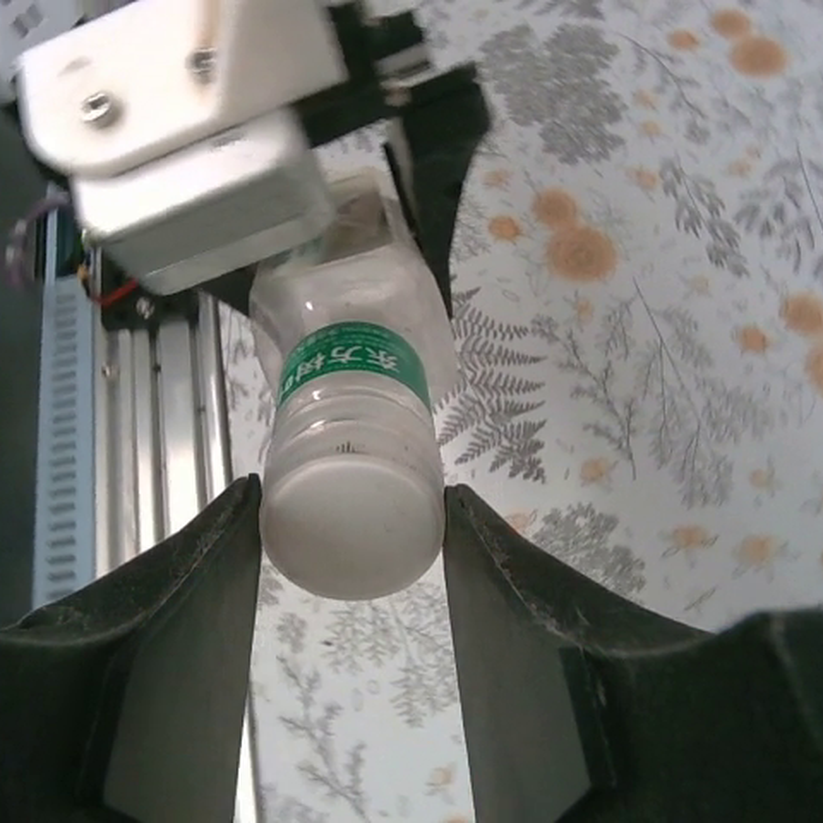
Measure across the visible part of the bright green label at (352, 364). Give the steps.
Real size ≈ 3.6 cm
Edges: (285, 364), (422, 364)
Size in pixels = 422 - 285 = 137 px
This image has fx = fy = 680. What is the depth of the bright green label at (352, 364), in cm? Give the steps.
Distance from the camera = focal length × real size / size in pixels = 680 × 3.6 / 137 = 17.9 cm
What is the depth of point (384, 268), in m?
0.196
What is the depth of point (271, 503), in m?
0.136
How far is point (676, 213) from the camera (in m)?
0.459
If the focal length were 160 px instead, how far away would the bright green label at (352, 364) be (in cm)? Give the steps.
Distance from the camera = focal length × real size / size in pixels = 160 × 3.6 / 137 = 4.2 cm
